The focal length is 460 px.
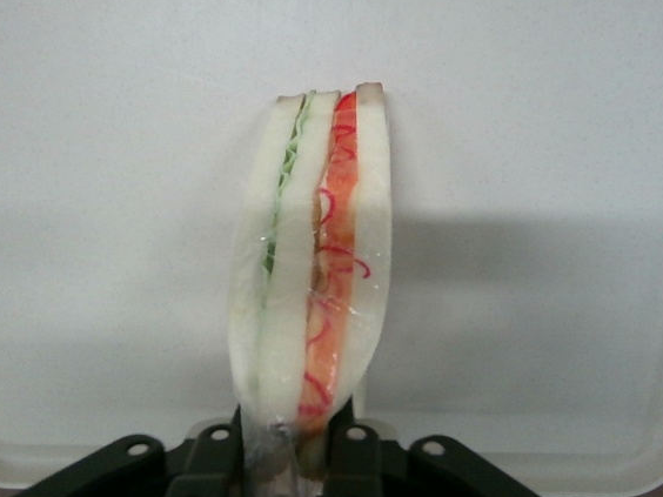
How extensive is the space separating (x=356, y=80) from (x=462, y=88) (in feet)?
0.153

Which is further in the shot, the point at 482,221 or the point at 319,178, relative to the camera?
the point at 482,221

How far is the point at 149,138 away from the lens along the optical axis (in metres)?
0.208

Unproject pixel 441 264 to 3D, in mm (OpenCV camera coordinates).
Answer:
(53, 8, 218)

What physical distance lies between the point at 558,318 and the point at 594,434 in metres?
0.070

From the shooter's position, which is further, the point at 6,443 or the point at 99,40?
the point at 6,443

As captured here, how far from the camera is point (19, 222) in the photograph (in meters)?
0.218

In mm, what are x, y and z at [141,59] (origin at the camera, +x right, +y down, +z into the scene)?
(-83, -83, 200)

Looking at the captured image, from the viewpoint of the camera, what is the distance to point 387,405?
23.6 centimetres

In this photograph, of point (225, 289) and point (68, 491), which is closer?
point (68, 491)

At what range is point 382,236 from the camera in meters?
0.139

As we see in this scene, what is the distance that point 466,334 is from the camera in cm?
22.6

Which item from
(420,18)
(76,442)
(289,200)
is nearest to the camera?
(289,200)

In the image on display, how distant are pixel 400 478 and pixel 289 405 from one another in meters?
0.033

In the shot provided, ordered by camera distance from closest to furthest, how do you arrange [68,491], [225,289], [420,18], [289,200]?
[68,491], [289,200], [420,18], [225,289]

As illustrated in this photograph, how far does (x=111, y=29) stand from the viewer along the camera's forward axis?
198 millimetres

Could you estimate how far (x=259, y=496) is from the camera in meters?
0.118

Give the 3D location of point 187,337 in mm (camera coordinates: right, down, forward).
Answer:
(-73, 45, 230)

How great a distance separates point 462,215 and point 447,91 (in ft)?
0.185

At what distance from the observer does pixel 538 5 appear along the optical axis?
0.192 meters

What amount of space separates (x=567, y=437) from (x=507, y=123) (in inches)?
6.56

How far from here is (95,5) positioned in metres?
0.196

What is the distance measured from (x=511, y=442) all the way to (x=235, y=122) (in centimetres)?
21.5
